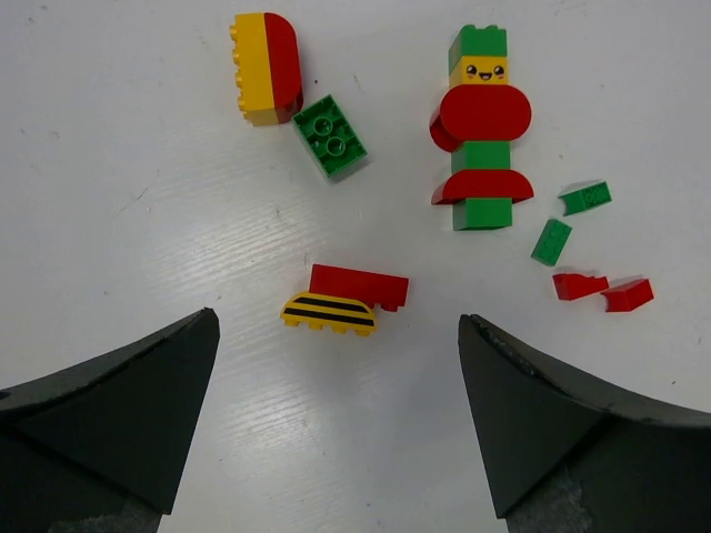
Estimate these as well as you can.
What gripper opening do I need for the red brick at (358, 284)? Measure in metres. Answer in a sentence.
For the red brick at (358, 284), the width is 0.019 metres.
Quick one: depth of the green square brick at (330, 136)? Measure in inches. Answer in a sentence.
The estimated depth of the green square brick at (330, 136) from the camera is 11.6 inches.
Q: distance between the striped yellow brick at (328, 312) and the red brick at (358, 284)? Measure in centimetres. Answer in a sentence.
The segment joining the striped yellow brick at (328, 312) and the red brick at (358, 284) has a length of 2.7 centimetres.
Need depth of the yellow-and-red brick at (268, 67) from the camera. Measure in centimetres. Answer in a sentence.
The distance between the lens and the yellow-and-red brick at (268, 67) is 28.0 centimetres.
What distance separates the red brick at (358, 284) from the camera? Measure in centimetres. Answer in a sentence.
The red brick at (358, 284) appears at a camera distance of 28.5 centimetres.
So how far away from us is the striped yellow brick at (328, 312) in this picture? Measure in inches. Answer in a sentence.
The z-distance from the camera to the striped yellow brick at (328, 312) is 11.1 inches.
